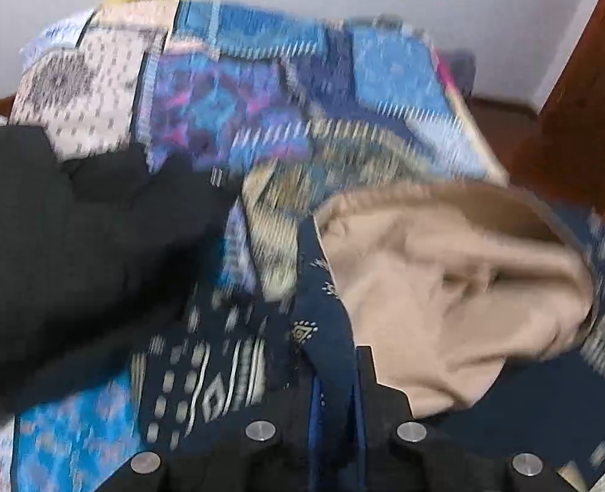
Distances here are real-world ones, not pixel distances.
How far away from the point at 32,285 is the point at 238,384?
0.147 metres

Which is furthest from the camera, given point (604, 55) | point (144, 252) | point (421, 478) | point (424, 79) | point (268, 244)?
point (604, 55)

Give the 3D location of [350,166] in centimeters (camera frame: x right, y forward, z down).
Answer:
(4.0, 31.3, -6.8)

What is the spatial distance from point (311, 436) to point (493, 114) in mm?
2127

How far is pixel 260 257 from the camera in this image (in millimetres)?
295

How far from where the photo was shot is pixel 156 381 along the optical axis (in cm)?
22.4

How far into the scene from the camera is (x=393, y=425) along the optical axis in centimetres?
7.4

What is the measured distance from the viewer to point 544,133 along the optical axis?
180.8 cm

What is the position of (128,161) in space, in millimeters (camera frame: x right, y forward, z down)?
(-180, 351, -88)

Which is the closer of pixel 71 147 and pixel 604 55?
pixel 71 147

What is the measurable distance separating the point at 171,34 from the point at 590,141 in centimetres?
201.4

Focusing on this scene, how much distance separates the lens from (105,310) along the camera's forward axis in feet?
0.694

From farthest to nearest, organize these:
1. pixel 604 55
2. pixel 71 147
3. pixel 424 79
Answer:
pixel 604 55 > pixel 424 79 > pixel 71 147

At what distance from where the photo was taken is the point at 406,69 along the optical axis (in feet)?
1.980

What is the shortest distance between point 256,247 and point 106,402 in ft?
0.571

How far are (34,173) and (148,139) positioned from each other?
0.441 feet

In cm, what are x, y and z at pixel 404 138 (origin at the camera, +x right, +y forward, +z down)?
(13.9, 49.2, -15.1)

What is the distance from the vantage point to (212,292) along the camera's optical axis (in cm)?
27.3

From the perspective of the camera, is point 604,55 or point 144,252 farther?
point 604,55

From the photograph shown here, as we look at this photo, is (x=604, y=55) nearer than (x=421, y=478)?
No

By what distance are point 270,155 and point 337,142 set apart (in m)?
0.064

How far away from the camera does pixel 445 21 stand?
1341 millimetres

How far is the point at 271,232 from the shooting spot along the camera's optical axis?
0.298m
